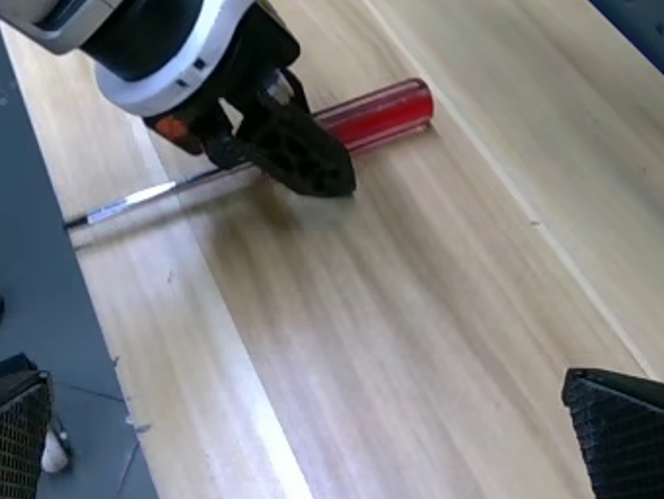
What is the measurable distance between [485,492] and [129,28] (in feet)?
0.668

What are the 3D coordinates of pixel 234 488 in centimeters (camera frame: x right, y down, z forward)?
(-3.6, 9.0, 28.1)

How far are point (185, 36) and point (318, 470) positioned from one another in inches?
6.40

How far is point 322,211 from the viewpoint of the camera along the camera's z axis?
1.153ft

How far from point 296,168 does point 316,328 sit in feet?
0.215

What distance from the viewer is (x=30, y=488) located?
0.291 ft

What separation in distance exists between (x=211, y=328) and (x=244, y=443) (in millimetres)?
53

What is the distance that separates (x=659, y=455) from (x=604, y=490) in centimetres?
1.4

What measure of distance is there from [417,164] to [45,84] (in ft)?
0.651

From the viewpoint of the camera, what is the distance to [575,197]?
0.352 metres

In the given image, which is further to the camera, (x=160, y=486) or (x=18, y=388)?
(x=160, y=486)

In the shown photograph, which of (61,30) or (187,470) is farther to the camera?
(187,470)

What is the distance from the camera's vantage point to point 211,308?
0.325m

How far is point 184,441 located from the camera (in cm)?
29.2

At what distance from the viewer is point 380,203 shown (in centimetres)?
35.3

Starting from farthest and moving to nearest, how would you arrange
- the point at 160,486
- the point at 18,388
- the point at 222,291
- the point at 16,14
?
the point at 222,291 > the point at 160,486 > the point at 16,14 > the point at 18,388

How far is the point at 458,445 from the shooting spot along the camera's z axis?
11.42 inches

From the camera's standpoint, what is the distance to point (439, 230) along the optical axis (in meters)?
0.344

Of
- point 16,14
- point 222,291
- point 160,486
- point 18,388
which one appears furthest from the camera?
point 222,291

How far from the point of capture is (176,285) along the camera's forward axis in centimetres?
33.2

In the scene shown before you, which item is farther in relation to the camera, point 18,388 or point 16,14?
point 16,14

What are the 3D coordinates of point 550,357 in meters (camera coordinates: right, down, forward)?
(0.084, 0.043, 0.309)

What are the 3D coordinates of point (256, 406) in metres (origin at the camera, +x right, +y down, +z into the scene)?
(-0.030, 0.062, 0.300)
